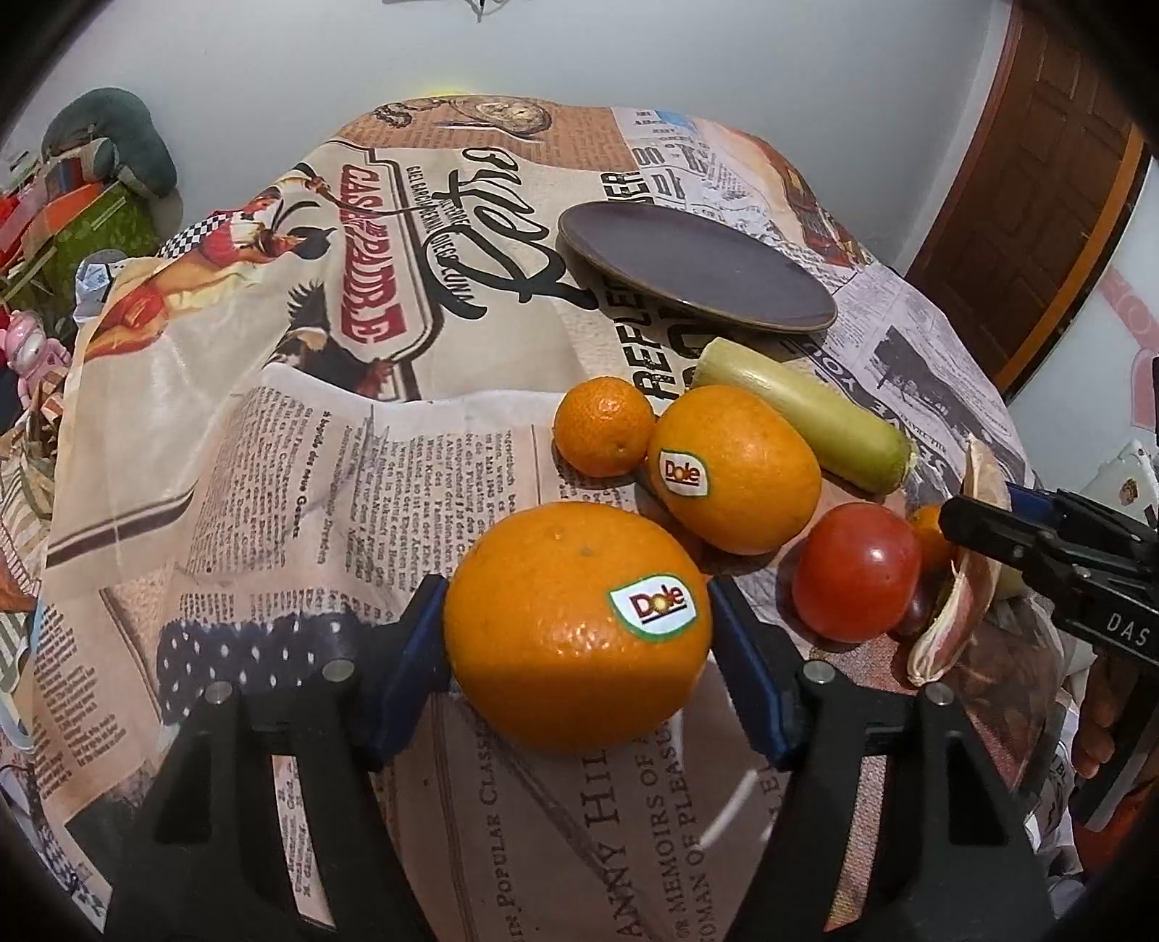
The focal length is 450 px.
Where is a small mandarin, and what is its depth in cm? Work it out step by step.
Location: (605, 428)
Edges: (587, 477), (617, 378)
Size in pixels = sqrt((617 - 587)**2 + (477 - 378)**2) = 103 px
True size ~ 3.8 cm
Distance = focal length * true size / size in pixels = 450 * 3.8 / 103 = 16.6 cm
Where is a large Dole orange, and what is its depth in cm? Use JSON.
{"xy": [573, 627], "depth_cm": 8.2}
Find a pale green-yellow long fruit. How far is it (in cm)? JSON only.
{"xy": [805, 414], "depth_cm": 17.3}
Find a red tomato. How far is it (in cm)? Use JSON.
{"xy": [855, 573], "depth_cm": 11.6}
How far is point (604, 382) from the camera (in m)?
0.160
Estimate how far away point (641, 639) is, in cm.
8.2
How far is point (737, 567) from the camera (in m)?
0.151
